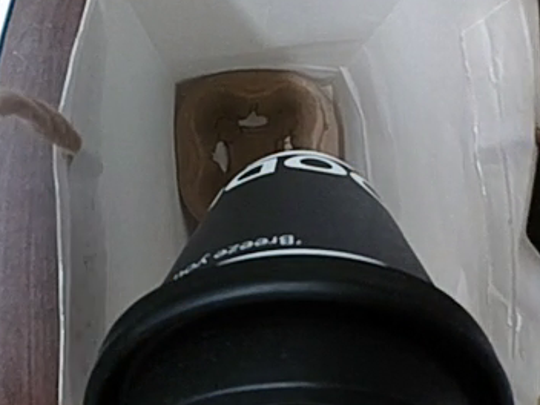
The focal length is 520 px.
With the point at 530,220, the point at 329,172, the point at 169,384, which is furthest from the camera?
the point at 329,172

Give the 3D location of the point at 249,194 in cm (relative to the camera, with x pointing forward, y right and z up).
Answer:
(13.9, -0.5, 0.2)

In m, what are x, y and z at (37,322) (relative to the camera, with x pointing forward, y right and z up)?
(0.349, -0.170, -0.088)

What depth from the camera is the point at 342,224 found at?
0.109 m

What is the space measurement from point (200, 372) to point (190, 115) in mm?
288

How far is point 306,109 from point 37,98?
19.5 centimetres

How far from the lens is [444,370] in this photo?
0.082 m

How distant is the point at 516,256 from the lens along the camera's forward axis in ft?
0.508

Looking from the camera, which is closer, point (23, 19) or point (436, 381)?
point (436, 381)

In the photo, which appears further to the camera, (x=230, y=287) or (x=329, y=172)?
(x=329, y=172)

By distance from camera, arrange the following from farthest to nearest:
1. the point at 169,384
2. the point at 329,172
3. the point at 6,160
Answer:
the point at 6,160 > the point at 329,172 > the point at 169,384

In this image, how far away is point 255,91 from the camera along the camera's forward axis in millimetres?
355

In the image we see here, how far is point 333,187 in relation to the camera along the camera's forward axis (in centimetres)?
13.8

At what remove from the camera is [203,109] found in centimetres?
35.1

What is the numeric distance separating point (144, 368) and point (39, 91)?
323mm

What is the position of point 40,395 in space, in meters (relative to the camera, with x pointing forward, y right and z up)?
(0.348, -0.173, -0.144)

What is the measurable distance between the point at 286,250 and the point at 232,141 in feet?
0.920

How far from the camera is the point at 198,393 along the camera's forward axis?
7.2 centimetres

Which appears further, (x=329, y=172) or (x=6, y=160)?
(x=6, y=160)

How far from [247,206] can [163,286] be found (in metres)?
0.044

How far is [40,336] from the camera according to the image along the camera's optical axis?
34.9 cm

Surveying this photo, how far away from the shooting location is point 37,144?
35.1 centimetres
